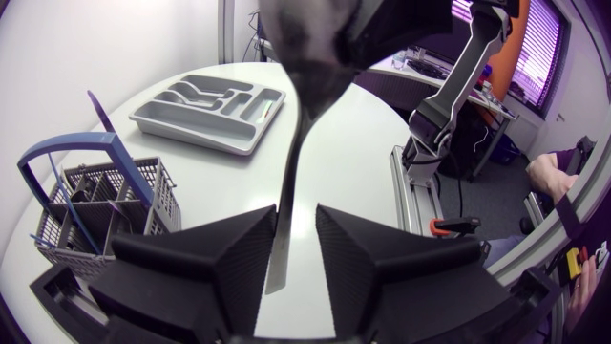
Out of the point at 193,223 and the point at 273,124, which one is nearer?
the point at 193,223

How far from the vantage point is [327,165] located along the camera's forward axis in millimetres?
442

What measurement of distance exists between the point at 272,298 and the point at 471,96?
5.152ft

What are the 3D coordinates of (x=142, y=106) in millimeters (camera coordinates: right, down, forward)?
(-414, -133, 465)

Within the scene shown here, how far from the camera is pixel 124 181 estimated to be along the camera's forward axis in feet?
0.732

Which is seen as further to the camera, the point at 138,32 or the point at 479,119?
the point at 479,119

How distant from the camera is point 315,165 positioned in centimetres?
43.9

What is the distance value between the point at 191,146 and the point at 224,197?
0.564ft

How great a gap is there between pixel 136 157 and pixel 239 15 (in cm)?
126.5

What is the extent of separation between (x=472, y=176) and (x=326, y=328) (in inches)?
77.38

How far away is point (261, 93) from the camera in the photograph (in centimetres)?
59.6

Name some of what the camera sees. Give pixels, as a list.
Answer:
- handle (288, 220)
- grey basket (96, 204)
- grey drawer organizer (211, 110)

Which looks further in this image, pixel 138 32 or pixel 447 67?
pixel 447 67

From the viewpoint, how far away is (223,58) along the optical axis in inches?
35.01

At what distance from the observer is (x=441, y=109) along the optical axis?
0.319 metres

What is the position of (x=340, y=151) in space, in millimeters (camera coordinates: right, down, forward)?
(98, -10, 480)

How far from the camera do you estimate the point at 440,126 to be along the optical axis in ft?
1.016

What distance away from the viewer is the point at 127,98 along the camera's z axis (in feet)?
2.058
